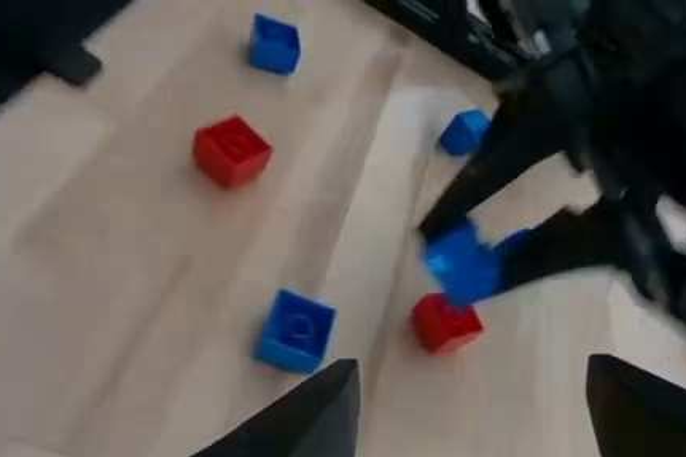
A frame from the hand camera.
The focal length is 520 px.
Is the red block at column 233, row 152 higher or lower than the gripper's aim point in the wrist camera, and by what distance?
2.5 cm up

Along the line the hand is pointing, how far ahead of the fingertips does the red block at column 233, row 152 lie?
Roughly 21.2 cm

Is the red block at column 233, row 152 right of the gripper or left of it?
Left

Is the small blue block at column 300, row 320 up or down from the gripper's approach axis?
Down

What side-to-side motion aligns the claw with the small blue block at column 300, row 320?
7.1 cm left

